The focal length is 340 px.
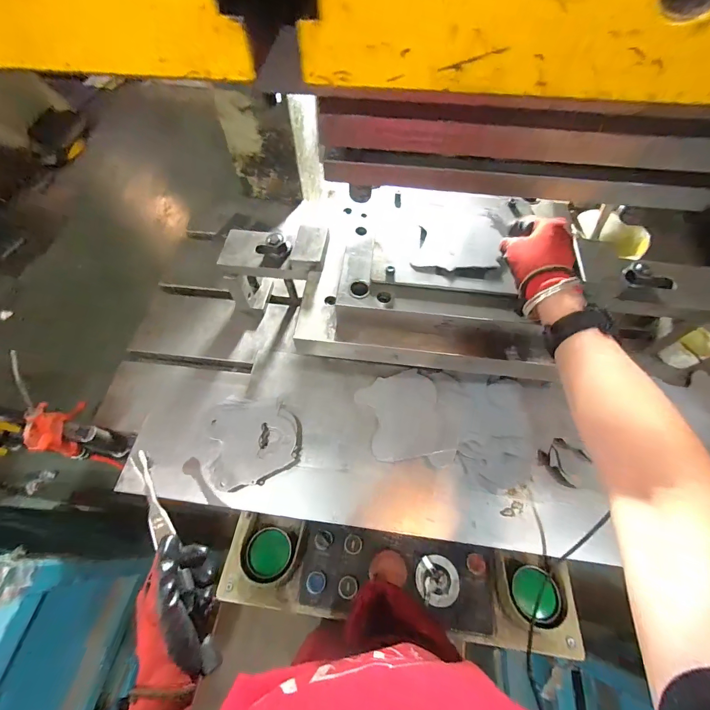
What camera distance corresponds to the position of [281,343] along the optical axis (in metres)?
0.663

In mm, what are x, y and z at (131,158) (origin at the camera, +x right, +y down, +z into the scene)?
(-1453, -1281, 2229)

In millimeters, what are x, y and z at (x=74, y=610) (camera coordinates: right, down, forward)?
(-582, 530, 710)

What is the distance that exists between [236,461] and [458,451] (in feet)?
1.148

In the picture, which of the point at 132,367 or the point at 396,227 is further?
the point at 132,367

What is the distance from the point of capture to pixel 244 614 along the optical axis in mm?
1013

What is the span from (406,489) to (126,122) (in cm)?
267.8

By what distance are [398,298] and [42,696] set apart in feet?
3.214

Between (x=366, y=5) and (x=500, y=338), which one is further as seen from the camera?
(x=500, y=338)

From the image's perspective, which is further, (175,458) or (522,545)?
(175,458)

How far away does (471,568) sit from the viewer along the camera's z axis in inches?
21.40

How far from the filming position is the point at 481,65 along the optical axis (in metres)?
0.141

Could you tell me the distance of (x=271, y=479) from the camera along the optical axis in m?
0.540

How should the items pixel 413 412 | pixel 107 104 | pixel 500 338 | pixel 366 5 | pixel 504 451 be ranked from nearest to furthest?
pixel 366 5 < pixel 500 338 < pixel 504 451 < pixel 413 412 < pixel 107 104

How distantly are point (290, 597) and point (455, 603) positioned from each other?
253 millimetres

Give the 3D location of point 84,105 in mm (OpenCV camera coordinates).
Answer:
(-1572, -1447, 1989)

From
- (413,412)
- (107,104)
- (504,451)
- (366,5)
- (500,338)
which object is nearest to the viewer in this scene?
(366,5)

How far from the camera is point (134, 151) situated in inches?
86.88

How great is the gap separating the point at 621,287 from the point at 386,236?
14.15 inches

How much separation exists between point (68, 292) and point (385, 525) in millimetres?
2578

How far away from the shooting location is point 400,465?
54.8 centimetres

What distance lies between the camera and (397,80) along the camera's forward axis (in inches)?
5.84

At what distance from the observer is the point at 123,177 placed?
2283 mm
